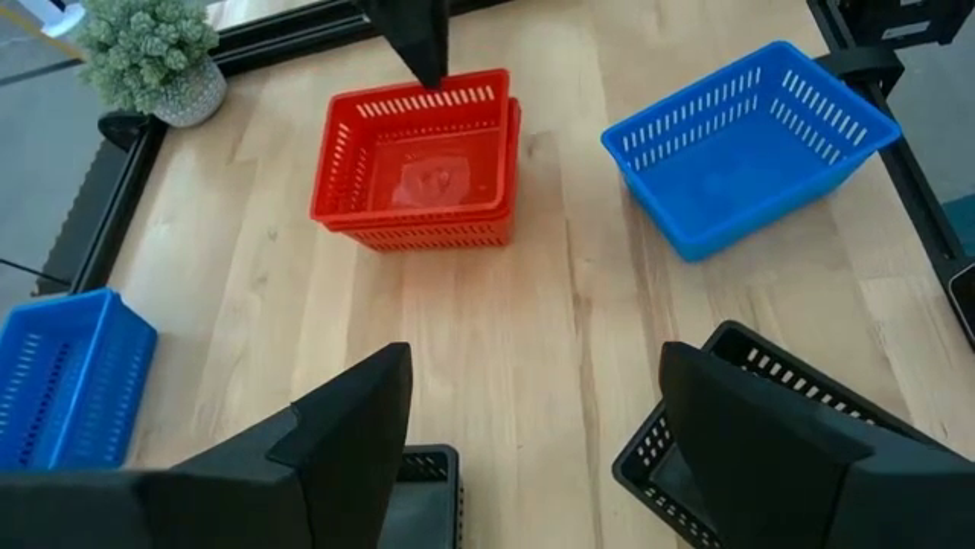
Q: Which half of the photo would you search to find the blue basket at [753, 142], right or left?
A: Right.
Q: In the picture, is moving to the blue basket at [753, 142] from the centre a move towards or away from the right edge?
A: Towards.
